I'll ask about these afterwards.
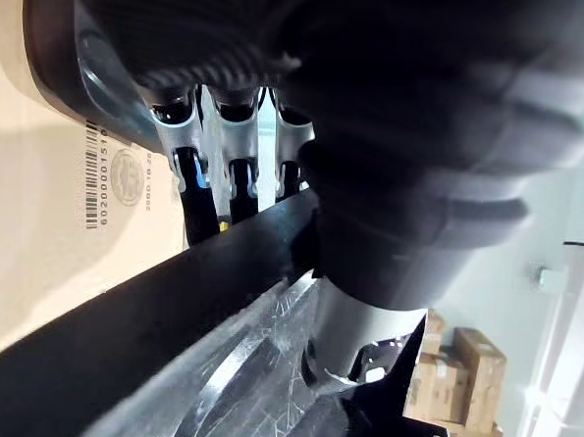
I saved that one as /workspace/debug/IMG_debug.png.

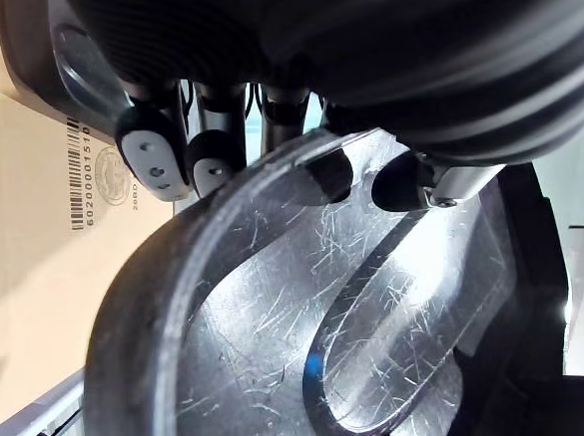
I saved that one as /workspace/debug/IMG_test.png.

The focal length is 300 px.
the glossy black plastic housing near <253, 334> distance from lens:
4 in
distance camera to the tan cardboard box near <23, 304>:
9 in
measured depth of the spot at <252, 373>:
4 in
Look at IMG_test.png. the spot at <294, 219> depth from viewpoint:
4 in
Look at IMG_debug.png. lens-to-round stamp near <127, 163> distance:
13 in
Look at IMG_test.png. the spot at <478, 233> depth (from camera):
9 in
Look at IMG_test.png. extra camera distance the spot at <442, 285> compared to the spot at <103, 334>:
5 in
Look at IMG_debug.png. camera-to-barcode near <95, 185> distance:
11 in
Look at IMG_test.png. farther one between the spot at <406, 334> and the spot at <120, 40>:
the spot at <406, 334>
